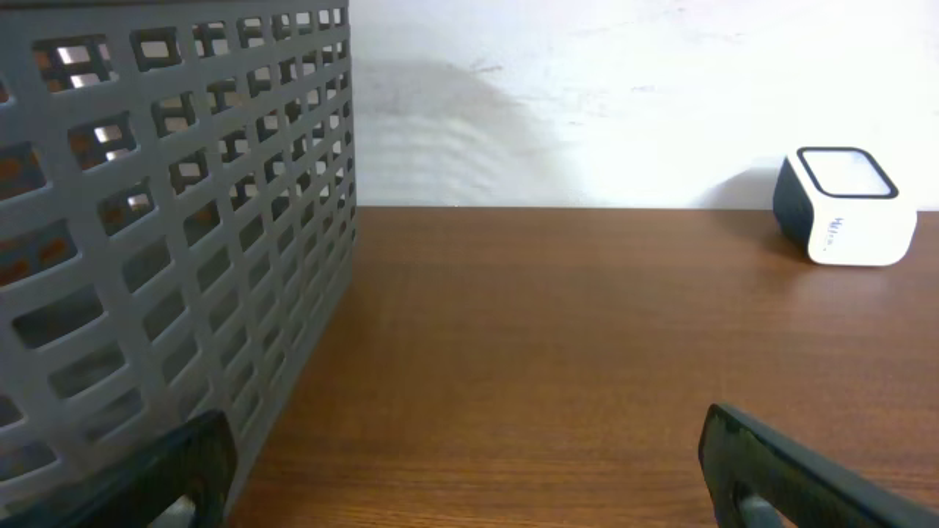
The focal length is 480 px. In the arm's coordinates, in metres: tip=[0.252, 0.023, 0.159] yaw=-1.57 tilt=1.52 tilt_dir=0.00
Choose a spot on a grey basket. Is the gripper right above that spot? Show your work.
Grey basket: at (178, 169)
Where the gripper would land: below the image
Gap right in the image ≈ -0.113 m
Gap up in the image ≈ 0.114 m
Image right, in the arm's axes = (cos(yaw), sin(yaw)) = (cos(-1.57), sin(-1.57)) = (0.001, -1.000)
Image up, in the arm's axes = (-sin(yaw), cos(yaw)) = (1.000, 0.001)
Move = gap right × image right + gap up × image up = -0.113 × (0.001, -1.000) + 0.114 × (1.000, 0.001) = (0.114, 0.113) m
Target = tip + move = (0.252, 0.023) + (0.114, 0.113) = (0.366, 0.136) m
Distance to move = √(0.114² + 0.113²) = 0.161 m
Lined up (within 0.02 m)? 0.161 ≥ 0.02, so no
